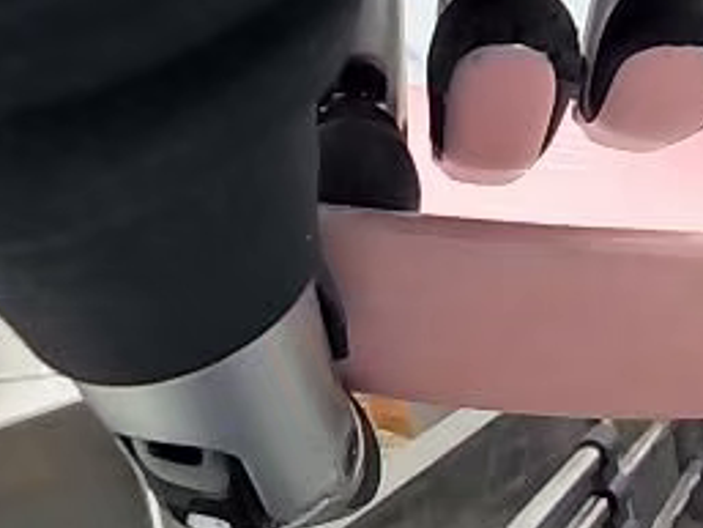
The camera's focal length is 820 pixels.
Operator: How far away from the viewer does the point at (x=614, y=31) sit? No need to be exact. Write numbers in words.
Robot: Eleven centimetres
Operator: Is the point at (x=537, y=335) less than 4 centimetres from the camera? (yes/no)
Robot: No
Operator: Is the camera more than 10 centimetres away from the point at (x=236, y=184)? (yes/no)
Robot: No
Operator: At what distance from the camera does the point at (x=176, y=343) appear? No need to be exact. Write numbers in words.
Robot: Eight centimetres
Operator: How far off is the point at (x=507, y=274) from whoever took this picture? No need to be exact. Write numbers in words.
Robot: Ten centimetres
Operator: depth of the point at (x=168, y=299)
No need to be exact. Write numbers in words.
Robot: Seven centimetres
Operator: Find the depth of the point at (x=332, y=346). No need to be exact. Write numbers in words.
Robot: Eleven centimetres
